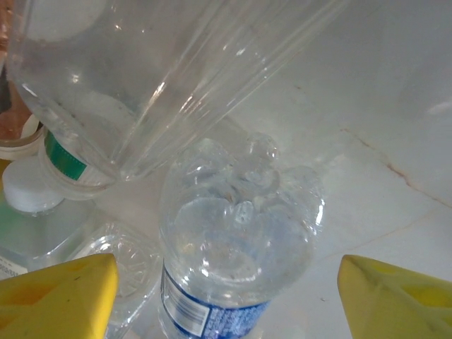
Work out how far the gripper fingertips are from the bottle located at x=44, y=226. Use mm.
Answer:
136 mm from the fingertips.
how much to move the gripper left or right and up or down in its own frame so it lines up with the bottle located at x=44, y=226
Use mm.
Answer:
Aligning the claw with the bottle located at x=44, y=226 in gripper coordinates takes 113 mm to the left and 35 mm down.
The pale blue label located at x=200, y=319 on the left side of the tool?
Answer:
Yes.
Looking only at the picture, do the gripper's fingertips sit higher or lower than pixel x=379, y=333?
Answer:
In the picture, the gripper's fingertips appear higher than pixel x=379, y=333.
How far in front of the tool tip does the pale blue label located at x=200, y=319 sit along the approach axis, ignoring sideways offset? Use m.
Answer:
Approximately 0.005 m.
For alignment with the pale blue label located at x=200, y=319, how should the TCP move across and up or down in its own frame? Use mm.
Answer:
It's 12 mm to the left and 35 mm down.
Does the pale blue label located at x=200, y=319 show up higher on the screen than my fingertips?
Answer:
No.
